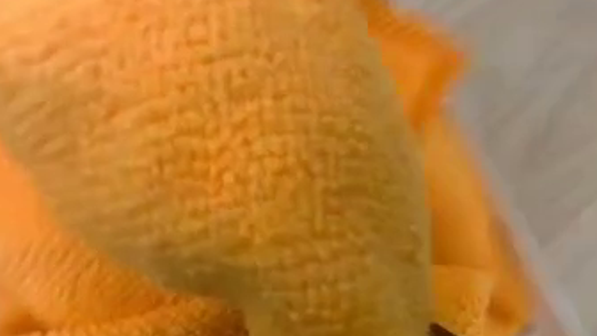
<question>Can you tell how far the spot at 528,217 is from the camera? Give it in meters. Leave out the unit.</question>
<answer>0.203</answer>
<question>Depth reading at the spot at 413,8? Give it in meters. Leave out the unit.</question>
<answer>0.186</answer>
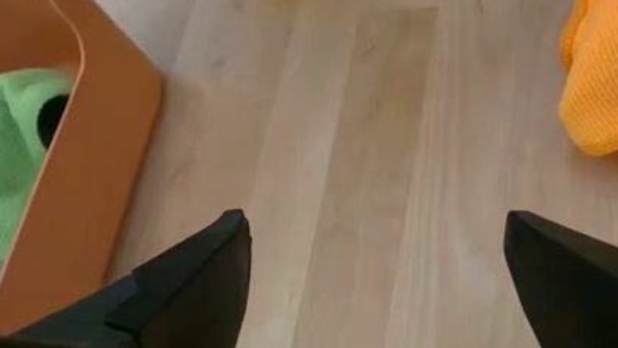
<question>Can you tell how far the spot at 596,202 is from the camera? Give it in meters. Leave out the unit.</question>
<answer>0.207</answer>
<question>Depth reading at the spot at 47,212? Give it in meters. Leave out the unit.</question>
<answer>0.261</answer>
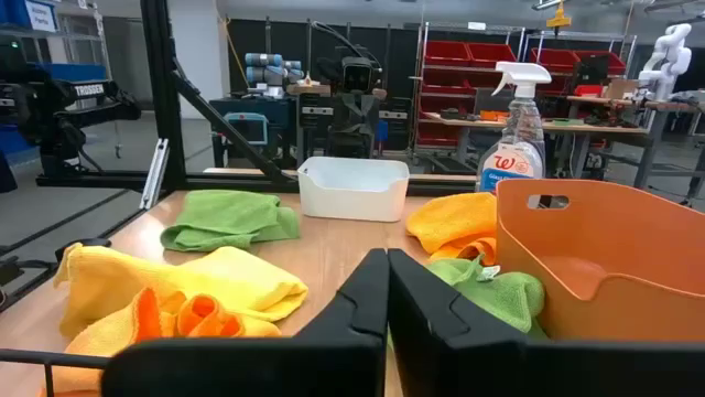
<question>Can you tell how far the spot at 322,211 is from the camera? Give it in meters. Leave out the unit.</question>
<answer>0.614</answer>
<question>Depth reading at the spot at 520,266? Give it in meters. Leave out the unit.</question>
<answer>0.389</answer>
